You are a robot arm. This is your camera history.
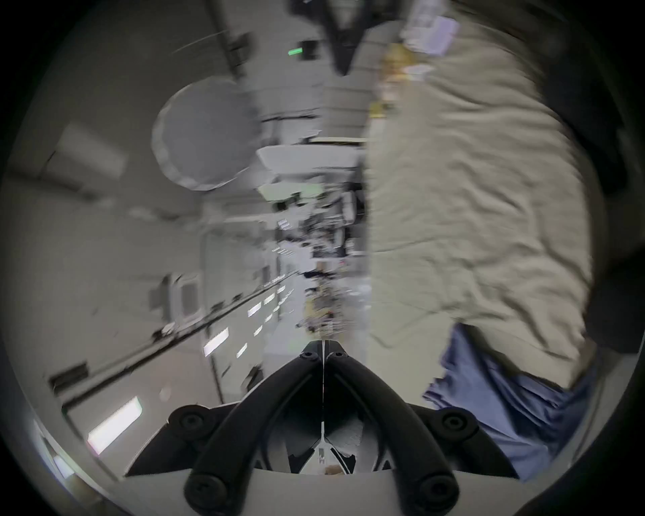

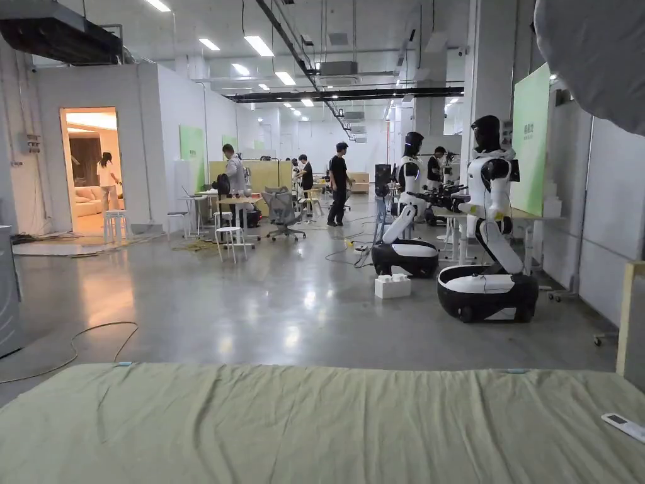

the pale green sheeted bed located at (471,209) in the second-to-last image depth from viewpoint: 0.318 metres.
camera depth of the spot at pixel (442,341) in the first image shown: 0.462 metres.
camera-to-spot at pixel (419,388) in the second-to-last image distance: 0.581 metres.
